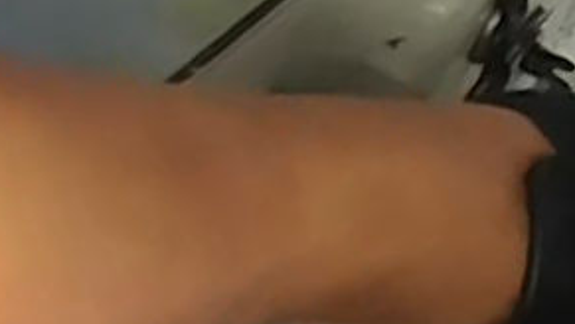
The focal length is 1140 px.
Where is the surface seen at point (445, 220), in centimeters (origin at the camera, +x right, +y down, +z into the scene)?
(2.7, 1.0, 20.1)

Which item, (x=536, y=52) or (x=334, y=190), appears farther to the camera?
(x=536, y=52)

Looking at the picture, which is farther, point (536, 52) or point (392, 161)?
point (536, 52)

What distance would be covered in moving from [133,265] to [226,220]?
0.018 meters

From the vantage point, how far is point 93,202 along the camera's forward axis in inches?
7.07

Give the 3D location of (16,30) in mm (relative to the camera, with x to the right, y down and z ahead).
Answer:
(-68, -33, 279)

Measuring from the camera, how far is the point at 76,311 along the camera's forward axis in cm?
17.9

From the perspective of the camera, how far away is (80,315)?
179mm

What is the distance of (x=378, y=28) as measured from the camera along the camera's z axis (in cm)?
32.3

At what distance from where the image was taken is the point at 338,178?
0.196 m

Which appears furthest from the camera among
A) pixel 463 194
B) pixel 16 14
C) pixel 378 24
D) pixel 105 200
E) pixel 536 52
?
pixel 536 52

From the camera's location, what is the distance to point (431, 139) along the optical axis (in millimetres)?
204

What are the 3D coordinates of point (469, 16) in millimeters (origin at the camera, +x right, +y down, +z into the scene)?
(52, -41, 326)

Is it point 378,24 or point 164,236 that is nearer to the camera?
point 164,236

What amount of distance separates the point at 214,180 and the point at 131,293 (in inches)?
0.90

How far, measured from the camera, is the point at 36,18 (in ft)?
0.922

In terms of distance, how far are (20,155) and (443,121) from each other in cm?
7.9

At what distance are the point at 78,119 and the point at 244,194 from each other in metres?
0.030

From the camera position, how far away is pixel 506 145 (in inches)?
8.22

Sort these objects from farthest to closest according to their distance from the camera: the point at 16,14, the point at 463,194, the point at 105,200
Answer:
the point at 16,14 → the point at 463,194 → the point at 105,200

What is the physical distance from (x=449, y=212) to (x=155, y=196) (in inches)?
2.05

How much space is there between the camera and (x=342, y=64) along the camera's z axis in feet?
1.069
